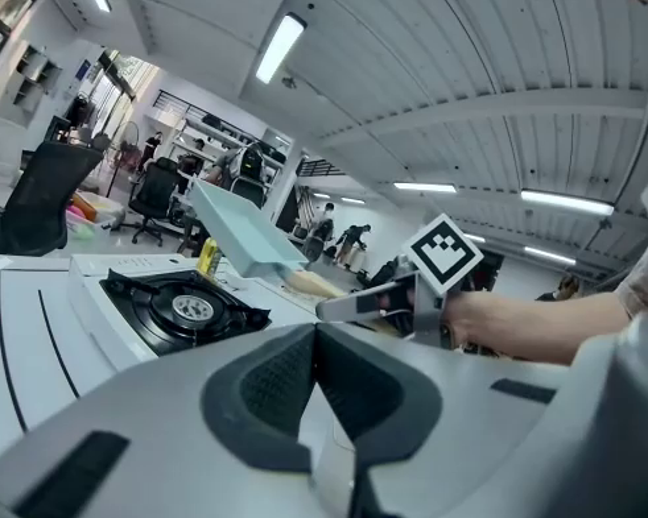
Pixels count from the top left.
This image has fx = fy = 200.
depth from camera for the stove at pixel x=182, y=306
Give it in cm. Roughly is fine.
28 cm
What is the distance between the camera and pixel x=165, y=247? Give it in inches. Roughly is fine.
85 in
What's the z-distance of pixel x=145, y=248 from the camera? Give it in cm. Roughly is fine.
184 cm
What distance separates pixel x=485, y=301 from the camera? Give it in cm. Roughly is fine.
20 cm
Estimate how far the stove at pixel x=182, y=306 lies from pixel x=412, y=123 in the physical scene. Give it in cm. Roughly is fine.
270 cm
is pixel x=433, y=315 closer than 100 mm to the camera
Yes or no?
no
